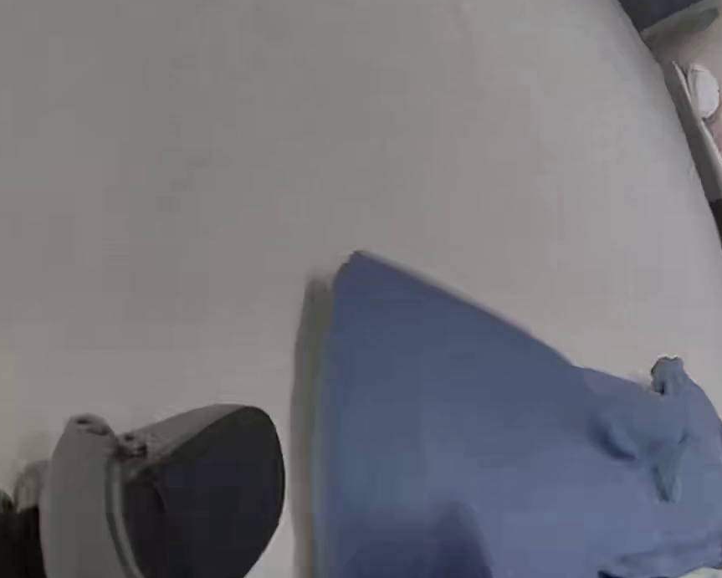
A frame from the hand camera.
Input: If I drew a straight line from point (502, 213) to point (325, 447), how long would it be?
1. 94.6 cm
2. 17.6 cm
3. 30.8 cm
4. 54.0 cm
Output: 2
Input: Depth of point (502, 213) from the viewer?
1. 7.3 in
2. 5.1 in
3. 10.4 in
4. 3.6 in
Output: 3
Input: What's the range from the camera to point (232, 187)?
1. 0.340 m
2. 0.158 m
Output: 2
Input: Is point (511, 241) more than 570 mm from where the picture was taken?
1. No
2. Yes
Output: 1
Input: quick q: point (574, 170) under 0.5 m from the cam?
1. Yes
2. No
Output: 1
